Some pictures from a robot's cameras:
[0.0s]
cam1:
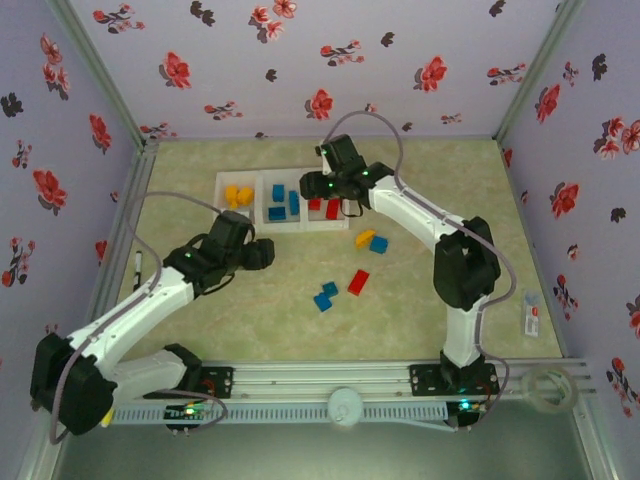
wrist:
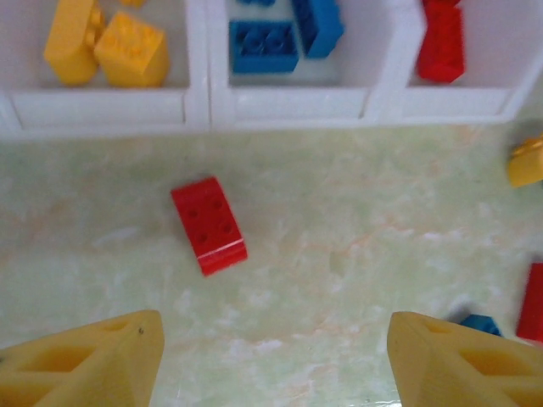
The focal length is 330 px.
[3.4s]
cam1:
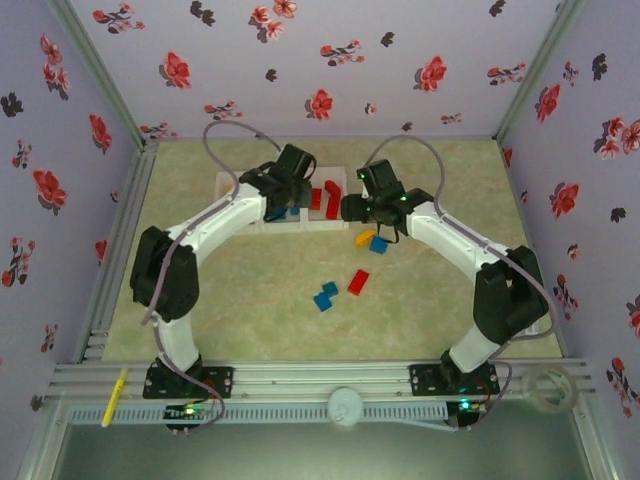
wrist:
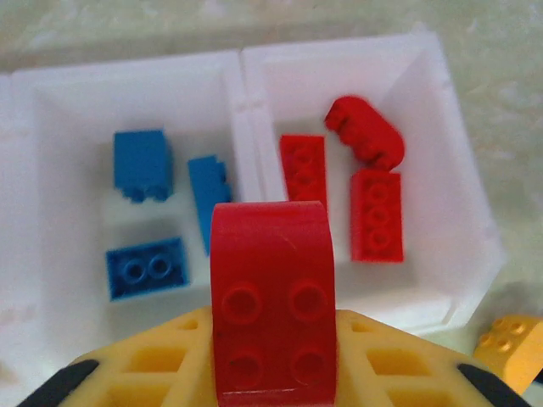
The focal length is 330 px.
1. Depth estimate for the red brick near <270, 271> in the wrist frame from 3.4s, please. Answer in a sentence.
As far as I can tell, the red brick near <270, 271> in the wrist frame from 3.4s is 0.080 m from the camera.
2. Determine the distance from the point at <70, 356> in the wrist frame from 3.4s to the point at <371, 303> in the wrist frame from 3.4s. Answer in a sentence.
The estimated distance from the point at <371, 303> in the wrist frame from 3.4s to the point at <70, 356> in the wrist frame from 3.4s is 0.181 m.
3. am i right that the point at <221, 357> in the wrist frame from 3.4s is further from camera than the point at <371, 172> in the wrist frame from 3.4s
no
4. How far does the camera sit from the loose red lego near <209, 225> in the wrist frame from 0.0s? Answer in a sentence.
As far as I can tell, the loose red lego near <209, 225> in the wrist frame from 0.0s is 0.212 m from the camera.
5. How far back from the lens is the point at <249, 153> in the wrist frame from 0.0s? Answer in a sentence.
The point at <249, 153> in the wrist frame from 0.0s is at a depth of 0.248 m.
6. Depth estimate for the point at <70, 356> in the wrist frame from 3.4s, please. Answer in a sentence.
The distance between the lens and the point at <70, 356> in the wrist frame from 3.4s is 0.169 m.
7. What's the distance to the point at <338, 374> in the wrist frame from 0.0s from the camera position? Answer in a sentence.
The picture puts the point at <338, 374> in the wrist frame from 0.0s at a depth of 0.228 m.
